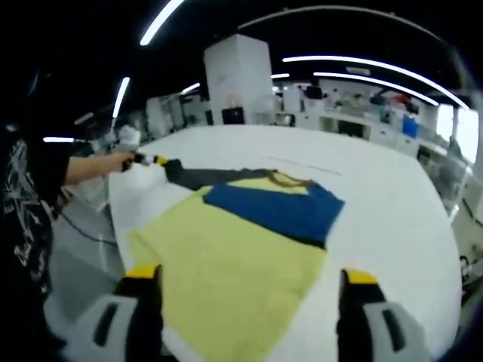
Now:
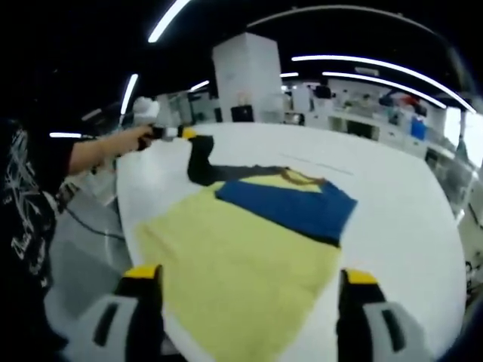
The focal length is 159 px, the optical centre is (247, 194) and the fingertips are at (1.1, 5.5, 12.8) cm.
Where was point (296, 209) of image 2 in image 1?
[282, 212]
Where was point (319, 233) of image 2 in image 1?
[306, 235]
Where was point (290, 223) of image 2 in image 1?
[276, 226]
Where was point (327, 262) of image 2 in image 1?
[313, 264]
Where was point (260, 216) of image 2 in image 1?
[247, 219]
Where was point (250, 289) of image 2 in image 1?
[236, 292]
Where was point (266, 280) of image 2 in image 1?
[252, 283]
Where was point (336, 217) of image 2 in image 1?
[323, 219]
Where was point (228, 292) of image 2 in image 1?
[215, 296]
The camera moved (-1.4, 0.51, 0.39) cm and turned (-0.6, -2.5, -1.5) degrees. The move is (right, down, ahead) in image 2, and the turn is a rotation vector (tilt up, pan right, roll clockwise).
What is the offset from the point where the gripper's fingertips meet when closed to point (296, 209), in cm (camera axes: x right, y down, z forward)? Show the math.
Match in image 1: (282, 212)
Lens distortion: small
Without the rotation = (282, 212) rotated by (0.6, 2.5, 1.5) degrees = (289, 212)
Parallax in x = 289 - 296 = -7 px, too small to triangulate
Estimated depth ≈ 30.9 cm
Right of the camera ≈ 9.9 cm
Down from the camera ≈ 3.0 cm
Offset = (right, down, depth) - fingertips = (9.9, 3.0, 30.9) - (1.1, 5.5, 12.8) = (8.8, -2.5, 18.1) cm
Is that point where the fingertips would close? no
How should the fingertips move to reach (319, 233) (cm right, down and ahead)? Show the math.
Match in image 1: (306, 235)
Lens distortion: small
Without the rotation = (306, 235) rotated by (0.6, 2.5, 1.5) degrees = (313, 236)
Parallax in x = 313 - 319 = -6 px, too small to triangulate
Estimated depth ≈ 24.6 cm
Right of the camera ≈ 12.3 cm
Down from the camera ≈ 6.6 cm
Offset = (right, down, depth) - fingertips = (12.3, 6.6, 24.6) - (1.1, 5.5, 12.8) = (11.2, 1.1, 11.8) cm
Is that point where the fingertips would close? no
